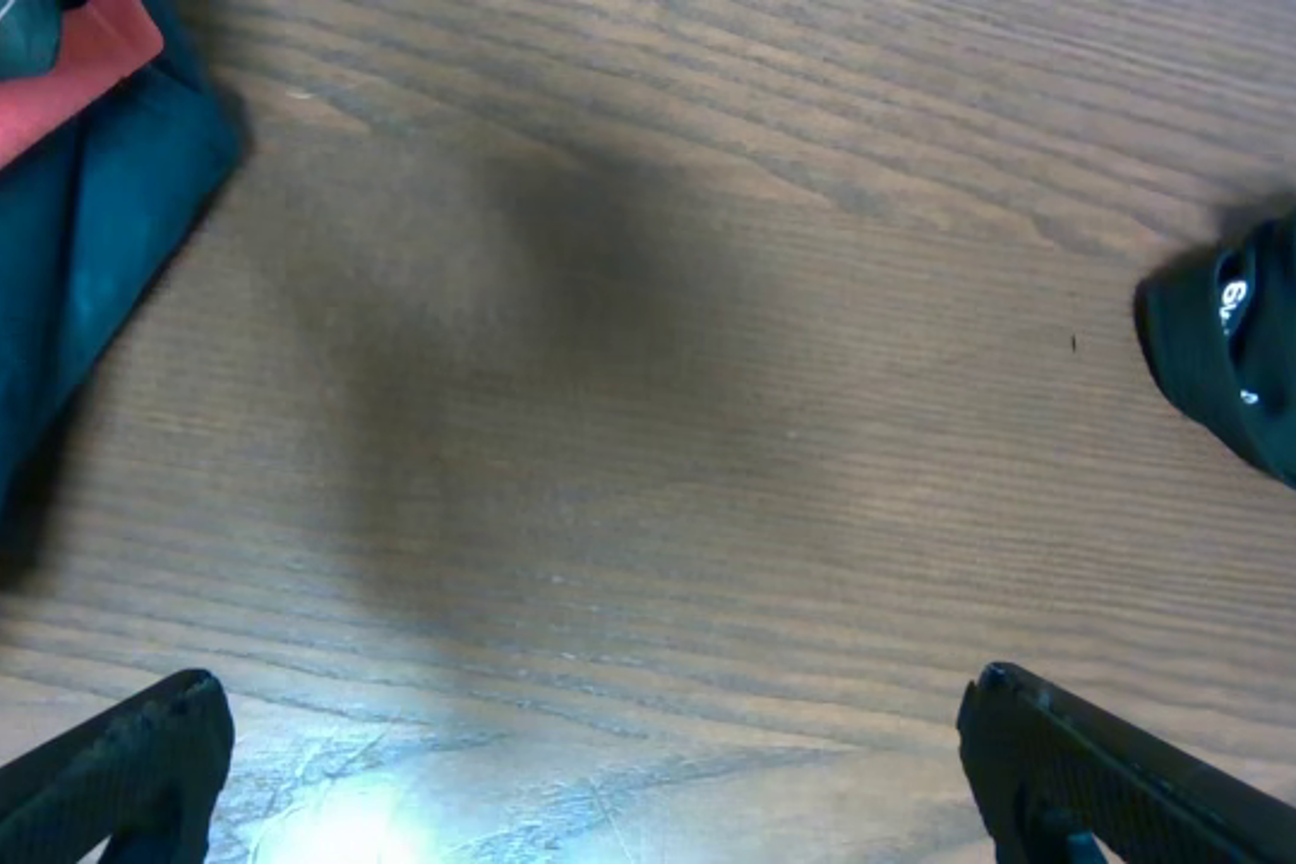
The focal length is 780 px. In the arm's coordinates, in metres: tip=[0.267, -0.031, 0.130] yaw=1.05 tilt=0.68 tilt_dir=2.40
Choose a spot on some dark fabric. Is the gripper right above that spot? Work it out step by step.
Dark fabric: pixel (1251, 315)
Spot straight below the gripper: (509, 643)
Gap right in the picture ≈ 0.261 m
Gap up in the picture ≈ 0.115 m
Picture right, in the arm's axes = (cos(yaw), sin(yaw)) = (cos(1.05), sin(1.05)) = (0.498, 0.867)
Picture up, in the arm's axes = (-sin(yaw), cos(yaw)) = (-0.867, 0.498)
Move = gap right * picture right + gap up * picture up = 0.261 * (0.498, 0.867) + 0.115 * (-0.867, 0.498) = (0.030, 0.284) m
Target = tip + move = (0.267, -0.031) + (0.030, 0.284) = (0.297, 0.253) m
Distance to move = sqrt(0.030^2 + 0.284^2) = 0.286 m
Lined up (within 0.02 m)? 0.286 >= 0.02, so no
